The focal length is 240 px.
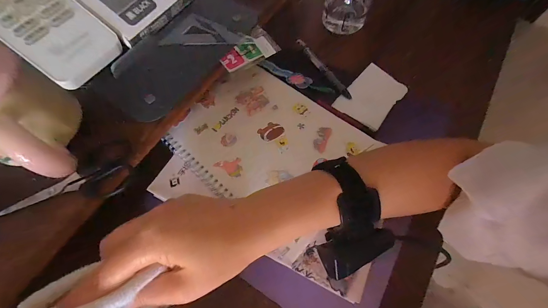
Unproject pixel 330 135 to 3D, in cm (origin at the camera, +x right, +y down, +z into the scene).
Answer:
(7.0, -2.3, 29.8)

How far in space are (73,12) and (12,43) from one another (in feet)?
0.142

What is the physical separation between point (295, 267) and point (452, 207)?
0.160 m

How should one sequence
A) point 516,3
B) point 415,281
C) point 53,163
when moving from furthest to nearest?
point 516,3
point 415,281
point 53,163

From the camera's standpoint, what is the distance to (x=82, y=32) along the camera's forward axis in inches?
6.89

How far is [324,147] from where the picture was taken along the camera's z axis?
28.9 centimetres

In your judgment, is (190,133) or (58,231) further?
(190,133)

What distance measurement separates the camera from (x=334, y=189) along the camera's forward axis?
0.670ft

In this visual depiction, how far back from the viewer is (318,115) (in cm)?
31.2

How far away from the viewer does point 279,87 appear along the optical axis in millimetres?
340

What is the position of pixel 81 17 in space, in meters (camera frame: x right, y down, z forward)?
(-0.141, -0.100, 0.176)

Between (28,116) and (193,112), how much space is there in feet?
0.499

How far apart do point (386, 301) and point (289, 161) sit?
0.177 meters

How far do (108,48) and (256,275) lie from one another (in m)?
0.279

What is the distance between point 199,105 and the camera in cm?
31.8

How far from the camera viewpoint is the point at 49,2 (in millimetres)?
170

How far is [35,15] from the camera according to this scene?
0.546 feet

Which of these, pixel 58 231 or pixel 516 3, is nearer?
pixel 58 231

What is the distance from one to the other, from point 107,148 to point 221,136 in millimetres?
124

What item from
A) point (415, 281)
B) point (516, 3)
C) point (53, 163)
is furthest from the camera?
point (516, 3)

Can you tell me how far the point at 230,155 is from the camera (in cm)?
28.8

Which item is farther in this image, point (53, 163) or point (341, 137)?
point (341, 137)

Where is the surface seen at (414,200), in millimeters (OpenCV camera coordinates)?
(145, 48, 248)
